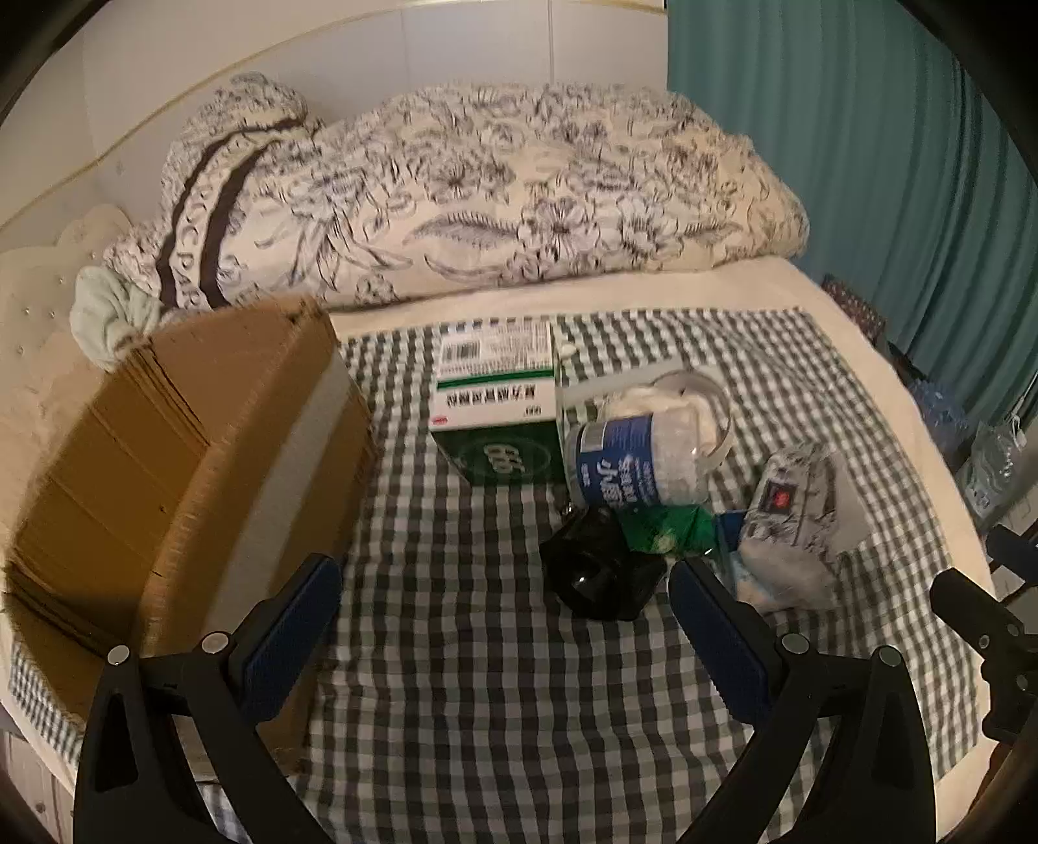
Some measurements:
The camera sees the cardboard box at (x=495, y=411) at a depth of 22.9 cm.
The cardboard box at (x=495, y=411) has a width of 7.6 cm.
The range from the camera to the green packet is 23.5 cm.
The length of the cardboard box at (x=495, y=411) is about 11.2 cm.
